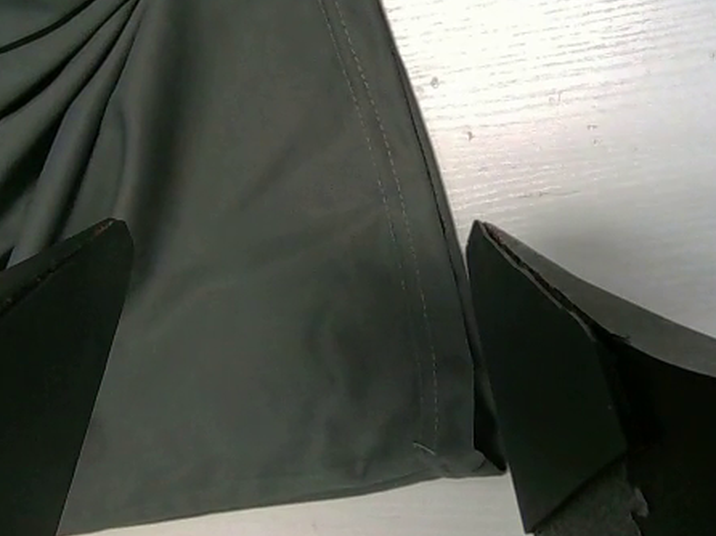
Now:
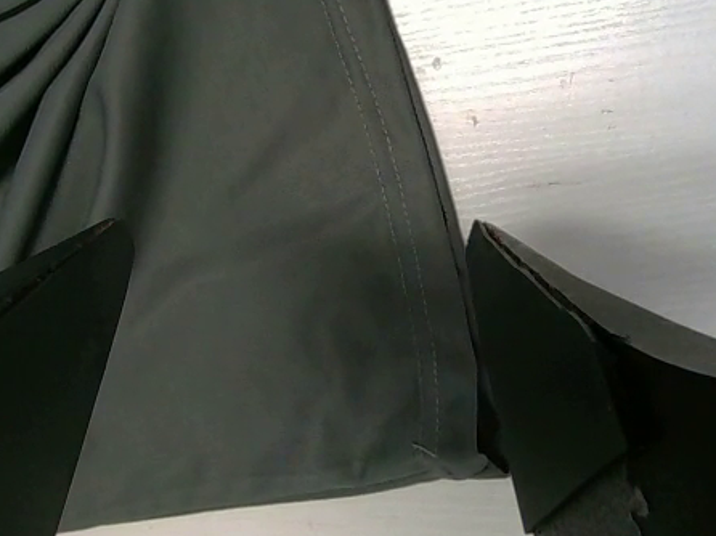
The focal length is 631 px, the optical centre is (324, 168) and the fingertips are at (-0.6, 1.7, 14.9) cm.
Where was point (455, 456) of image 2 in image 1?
[453, 453]
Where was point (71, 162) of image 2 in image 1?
[91, 174]
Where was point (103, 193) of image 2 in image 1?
[121, 202]
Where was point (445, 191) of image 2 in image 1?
[443, 202]
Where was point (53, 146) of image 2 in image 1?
[75, 159]
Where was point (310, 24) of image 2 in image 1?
[317, 46]
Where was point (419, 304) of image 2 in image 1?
[419, 308]
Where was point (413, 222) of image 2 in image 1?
[413, 230]
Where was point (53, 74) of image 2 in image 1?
[76, 92]
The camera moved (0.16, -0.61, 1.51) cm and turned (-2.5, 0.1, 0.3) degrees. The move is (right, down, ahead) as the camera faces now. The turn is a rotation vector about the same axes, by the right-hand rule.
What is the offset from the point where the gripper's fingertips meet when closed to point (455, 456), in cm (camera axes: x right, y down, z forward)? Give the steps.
Match in image 1: (453, 453)
Lens distortion: small
Corrected for the turn = (453, 453) rotated by (2.5, -0.1, -0.3) degrees = (451, 420)
Disparity in y = 420 - 456 = -36 px
Pixels from centre = 420 - 168 = 252 px
Depth = (focal length × move down - pixels from centre × move ahead) / disparity = (631 × (-0.61) - 252 × 1.51) / (-36) = (-384.91 - 380.52) / (-36) = -765.43 / (-36) = 21.3 cm
Right of the camera = (x - centre x) × depth / focal length = (455 - 324) × 21.3 / 631 = 4.4 cm
Down from the camera = (y - centre y) × depth / focal length = (456 - 168) × 21.3 / 631 = 9.7 cm
From the fingertips = (right, down, depth) - fingertips = (4.4, 9.7, 21.3) - (-0.6, 1.7, 14.9) = (5.0, 8.0, 6.4) cm
Between the fingers? no
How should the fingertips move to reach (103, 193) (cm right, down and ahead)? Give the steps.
Match in image 1: (121, 202)
Lens distortion: small
Corrected for the turn = (121, 202) rotated by (2.5, -0.1, -0.3) degrees = (120, 176)
Disparity in x = 120 - 103 = 17 px
Pixels from centre = 120 - 324 = -204 px
Depth = (focal length × move right - pixels from centre × move ahead) / disparity = (631 × 0.16 - (-204) × 1.51) / 17 = (100.96 - (-308.04)) / 17 = 409 / 17 = 24.1 cm
Right of the camera = (x - centre x) × depth / focal length = (103 - 324) × 24.1 / 631 = -8.4 cm
Down from the camera = (y - centre y) × depth / focal length = (193 - 168) × 24.1 / 631 = 1.0 cm
From the fingertips = (right, down, depth) - fingertips = (-8.4, 1.0, 24.1) - (-0.6, 1.7, 14.9) = (-7.8, -0.7, 9.2) cm
Between the fingers? no
